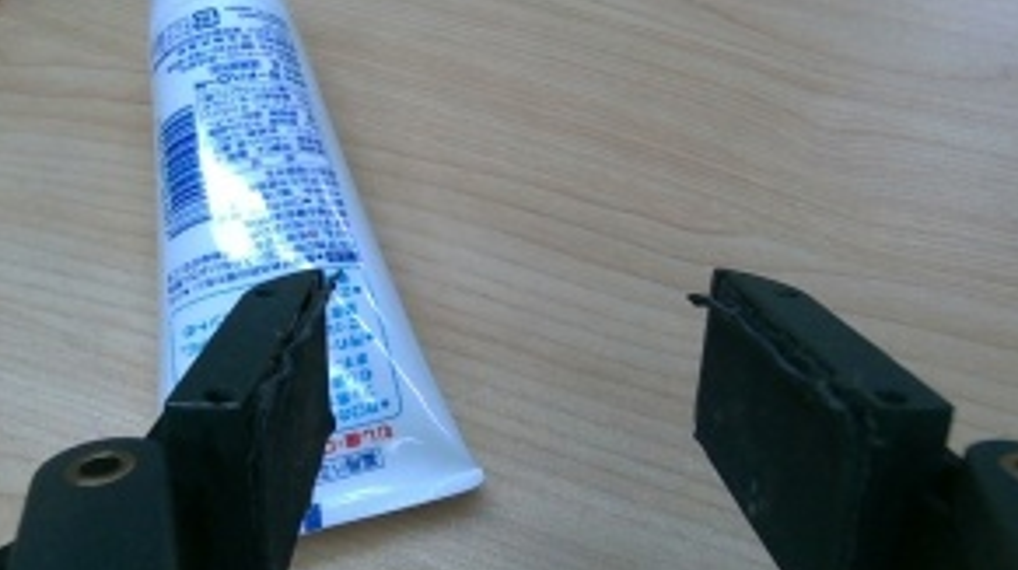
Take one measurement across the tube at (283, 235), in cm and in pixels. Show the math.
Real size ≈ 4.5 cm
Endpoints: (162, 287), (361, 202)
Size in pixels = √((361 − 162)² + (287 − 202)²) = 216 px
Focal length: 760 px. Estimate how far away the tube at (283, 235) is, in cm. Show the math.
Distance = focal length × real size / size in pixels = 760 × 4.5 / 216 = 15.8 cm
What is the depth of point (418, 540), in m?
0.144
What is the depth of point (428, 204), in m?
0.195
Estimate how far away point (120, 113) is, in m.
0.219
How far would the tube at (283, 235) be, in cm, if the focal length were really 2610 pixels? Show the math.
Distance = focal length × real size / size in pixels = 2610 × 4.5 / 216 = 54.4 cm
